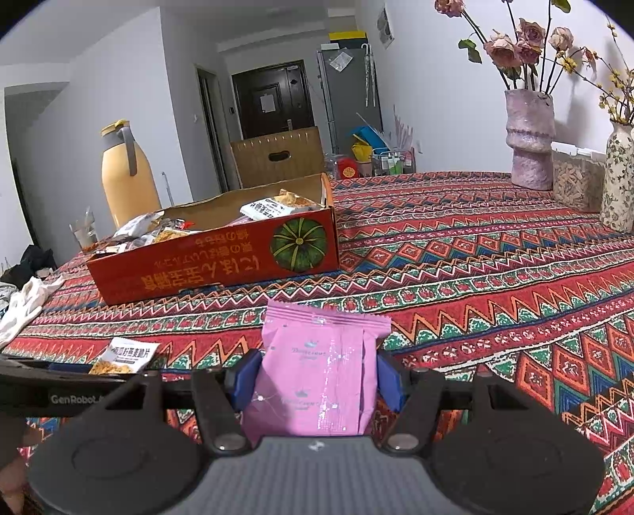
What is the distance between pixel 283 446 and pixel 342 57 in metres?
3.316

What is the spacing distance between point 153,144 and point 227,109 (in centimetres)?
186.6

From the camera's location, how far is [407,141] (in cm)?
197.4

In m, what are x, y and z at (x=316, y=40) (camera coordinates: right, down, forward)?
(-0.034, -3.876, 3.456)

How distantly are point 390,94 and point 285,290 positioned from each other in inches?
99.51

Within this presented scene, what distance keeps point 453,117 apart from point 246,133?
160.51 inches

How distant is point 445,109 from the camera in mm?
1190

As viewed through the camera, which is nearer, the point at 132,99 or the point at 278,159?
the point at 278,159

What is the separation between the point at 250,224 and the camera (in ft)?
0.925

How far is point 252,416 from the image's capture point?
0.364 ft

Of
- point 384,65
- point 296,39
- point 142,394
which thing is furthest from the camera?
point 296,39

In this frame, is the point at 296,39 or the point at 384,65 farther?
the point at 296,39

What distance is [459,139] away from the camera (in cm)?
113.5

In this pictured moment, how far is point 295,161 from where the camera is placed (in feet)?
3.936

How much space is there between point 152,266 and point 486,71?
1.175m

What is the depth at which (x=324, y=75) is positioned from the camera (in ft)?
8.094

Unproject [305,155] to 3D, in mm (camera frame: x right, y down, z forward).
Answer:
(-56, -571, 1203)

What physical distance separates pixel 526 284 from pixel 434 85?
151.5cm

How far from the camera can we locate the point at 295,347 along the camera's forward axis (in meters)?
0.140

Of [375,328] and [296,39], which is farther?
[296,39]

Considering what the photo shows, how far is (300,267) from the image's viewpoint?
0.311 meters

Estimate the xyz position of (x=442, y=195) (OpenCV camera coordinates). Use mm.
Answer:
(241, -176, 517)

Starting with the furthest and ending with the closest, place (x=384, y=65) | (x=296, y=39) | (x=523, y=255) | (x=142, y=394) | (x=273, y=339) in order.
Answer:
(x=296, y=39), (x=384, y=65), (x=523, y=255), (x=273, y=339), (x=142, y=394)
